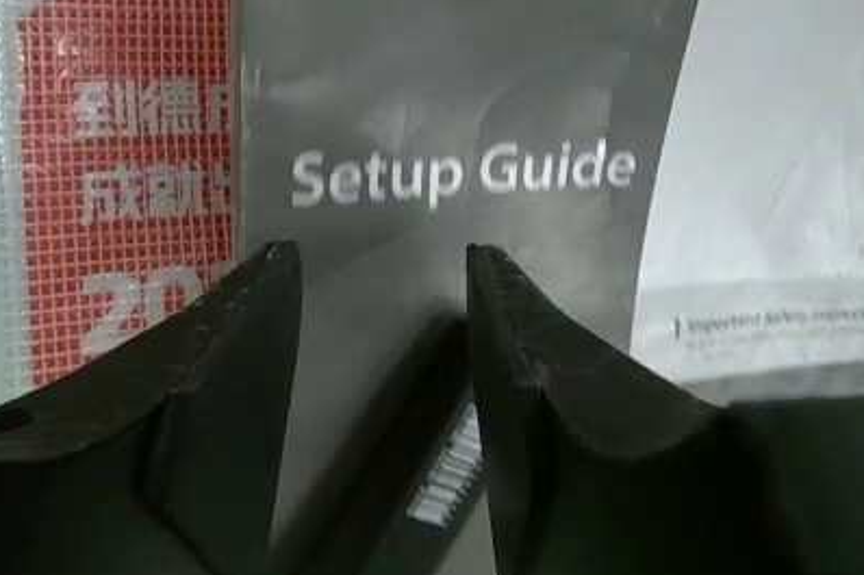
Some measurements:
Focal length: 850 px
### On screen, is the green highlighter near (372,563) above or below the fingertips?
The green highlighter near (372,563) appears below the fingertips in the shot.

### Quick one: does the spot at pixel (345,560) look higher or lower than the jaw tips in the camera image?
In the camera image, the spot at pixel (345,560) appears lower than the jaw tips.

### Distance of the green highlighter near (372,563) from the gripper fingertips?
About 5.9 cm from the green highlighter near (372,563).

